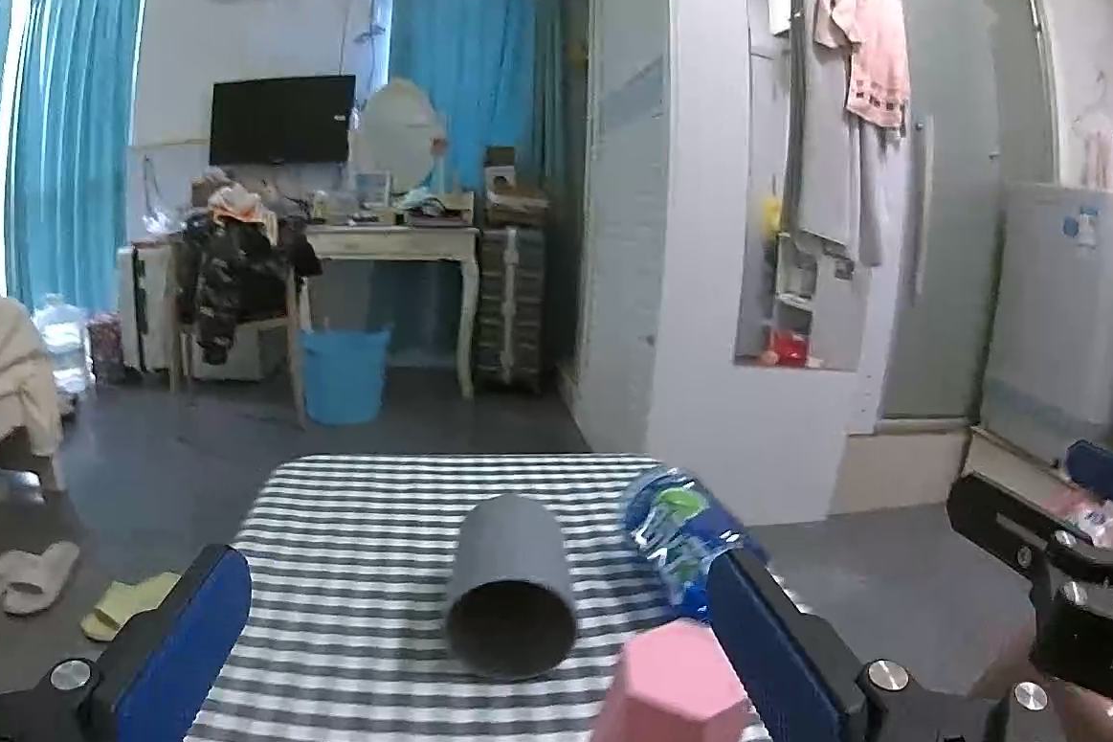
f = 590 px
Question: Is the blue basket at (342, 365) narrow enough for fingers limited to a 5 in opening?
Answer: No

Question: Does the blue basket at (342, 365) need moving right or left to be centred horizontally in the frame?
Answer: Right

